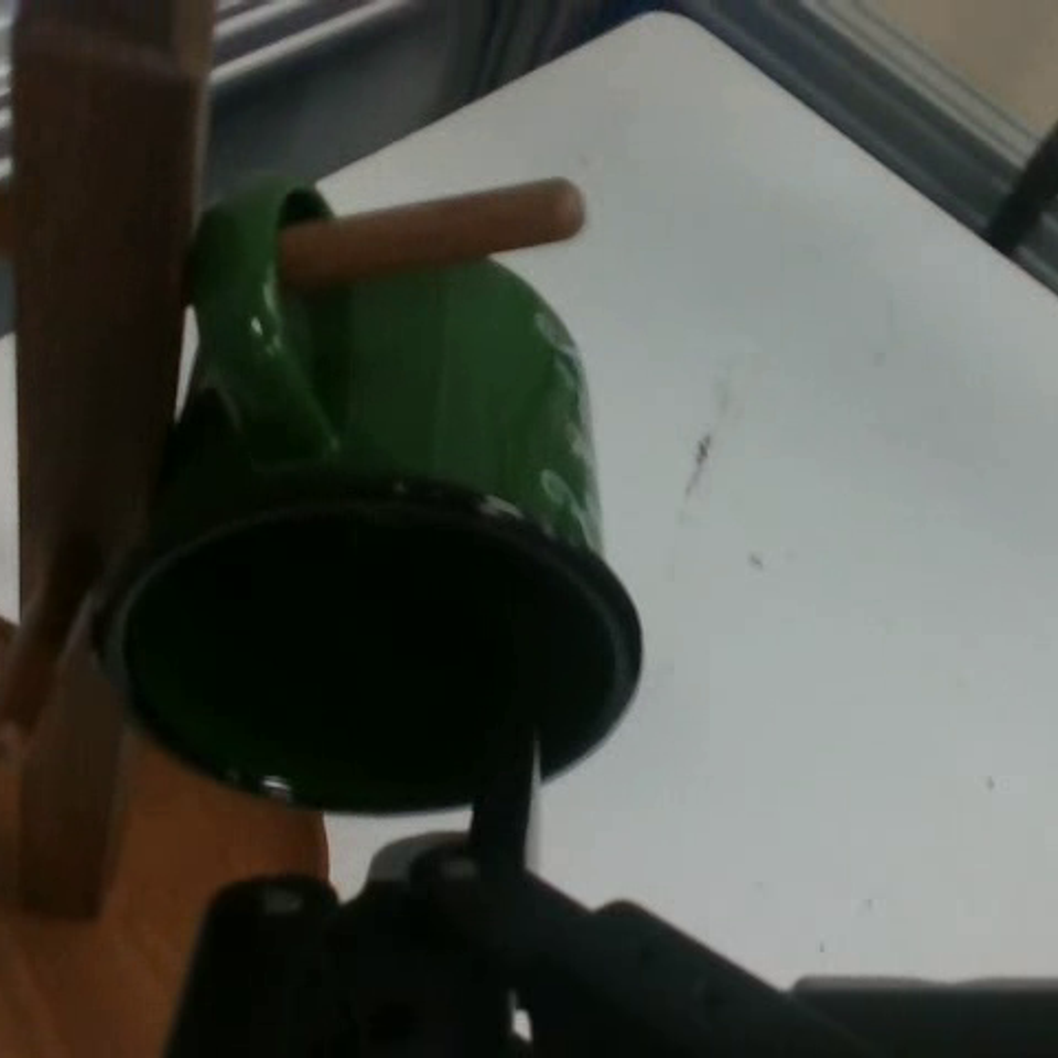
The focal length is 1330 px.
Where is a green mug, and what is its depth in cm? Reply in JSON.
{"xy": [366, 585], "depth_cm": 27.4}
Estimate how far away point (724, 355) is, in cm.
66.7
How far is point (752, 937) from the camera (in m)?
0.483
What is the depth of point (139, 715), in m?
0.231
